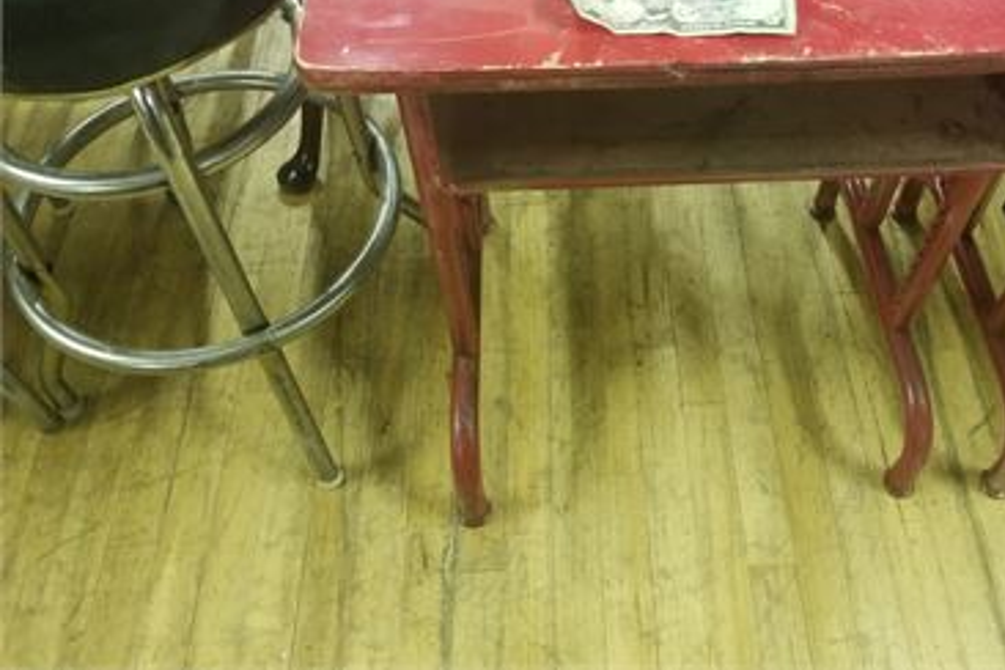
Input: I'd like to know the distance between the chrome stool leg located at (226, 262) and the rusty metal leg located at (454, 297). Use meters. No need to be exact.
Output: Looks like 0.2 m.
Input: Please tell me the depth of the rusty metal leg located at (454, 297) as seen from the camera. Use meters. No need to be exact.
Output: That's 1.2 m.
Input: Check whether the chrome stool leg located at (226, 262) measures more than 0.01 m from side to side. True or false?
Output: True.
